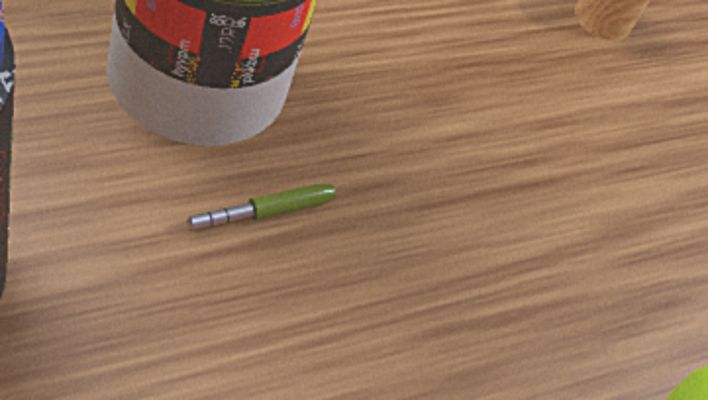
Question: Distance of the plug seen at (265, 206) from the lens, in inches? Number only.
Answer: 18.5

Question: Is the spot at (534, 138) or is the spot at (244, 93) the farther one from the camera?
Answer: spot at (534, 138)

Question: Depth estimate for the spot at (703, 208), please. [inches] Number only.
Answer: 21.8

